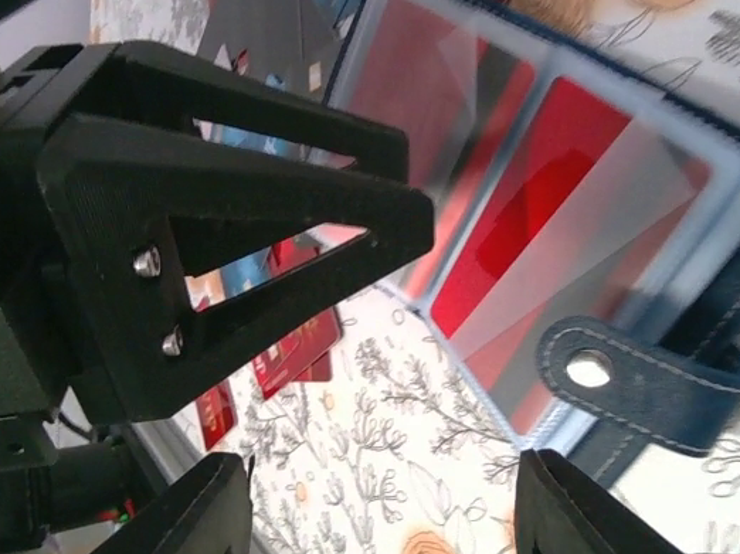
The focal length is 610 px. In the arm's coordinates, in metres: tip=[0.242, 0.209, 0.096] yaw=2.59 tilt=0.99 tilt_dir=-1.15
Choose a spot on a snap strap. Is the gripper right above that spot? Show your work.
Snap strap: pixel (625, 383)
Going straight down, the gripper lands at: (625, 425)
Error right in the image ≈ 0.001 m
Error up in the image ≈ 0.009 m
Image right, in the arm's axes = (cos(yaw), sin(yaw)) = (cos(2.59), sin(2.59)) = (-0.852, 0.524)
Image up, in the arm's axes = (-sin(yaw), cos(yaw)) = (-0.524, -0.852)
Move = error right × image right + error up × image up = 0.001 × (-0.852, 0.524) + 0.009 × (-0.524, -0.852) = (-0.006, -0.007) m
Target = tip + move = (0.242, 0.209) + (-0.006, -0.007) = (0.236, 0.202) m
Length of the move = √((-0.006)² + (-0.007)²) = 0.009 m
Lined up (within 0.02 m)? 0.009 < 0.02, so yes
